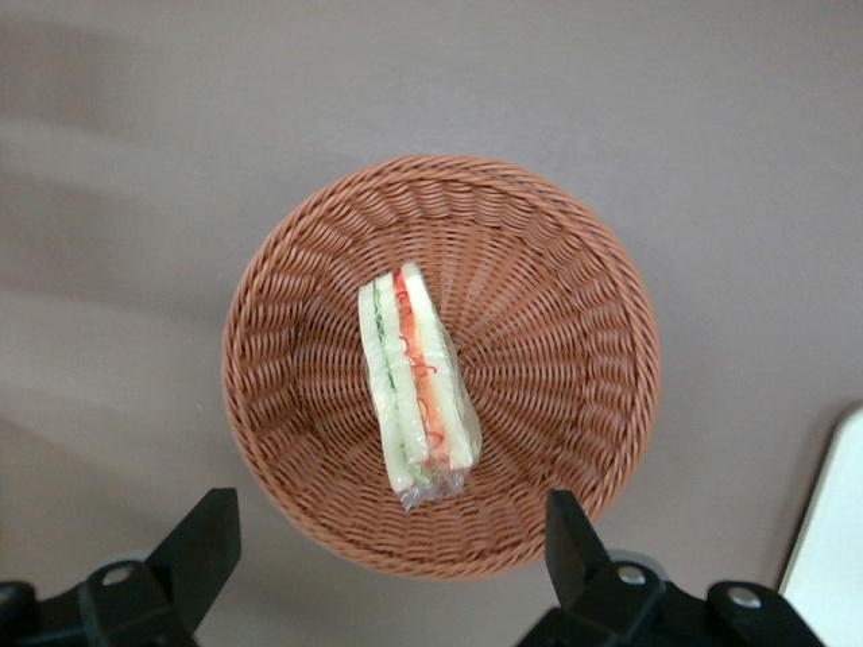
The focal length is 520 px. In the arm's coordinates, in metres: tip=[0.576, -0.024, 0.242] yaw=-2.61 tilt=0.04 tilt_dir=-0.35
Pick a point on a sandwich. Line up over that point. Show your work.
Sandwich: at (417, 387)
Where the gripper would land: (419, 389)
Gap right in the image ≈ -0.002 m
Gap up in the image ≈ 0.001 m
Image right, in the arm's axes = (cos(yaw), sin(yaw)) = (cos(-2.61), sin(-2.61)) = (-0.862, -0.507)
Image up, in the arm's axes = (-sin(yaw), cos(yaw)) = (0.507, -0.862)
Move = gap right × image right + gap up × image up = -0.002 × (-0.862, -0.507) + 0.001 × (0.507, -0.862) = (0.002, 0.000) m
Target = tip + move = (0.576, -0.024) + (0.002, 0.000) = (0.578, -0.024) m
Distance to move = √(0.002² + 0.000²) = 0.002 m
Already lined up (within 0.02 m)? 0.002 < 0.02, so yes
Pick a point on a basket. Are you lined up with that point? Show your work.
Basket: at (593, 317)
Where the gripper would land: (419, 389)
Gap right in the image ≈ 0.120 m
Gap up in the image ≈ 0.033 m
Image right, in the arm's axes = (cos(yaw), sin(yaw)) = (cos(-2.61), sin(-2.61)) = (-0.862, -0.507)
Image up, in the arm's axes = (-sin(yaw), cos(yaw)) = (0.507, -0.862)
Move = gap right × image right + gap up × image up = 0.120 × (-0.862, -0.507) + 0.033 × (0.507, -0.862) = (-0.087, -0.089) m
Target = tip + move = (0.576, -0.024) + (-0.087, -0.089) = (0.489, -0.113) m
Distance to move = √((-0.087)² + (-0.089)²) = 0.124 m
Lined up (within 0.02 m)? 0.124 ≥ 0.02, so no
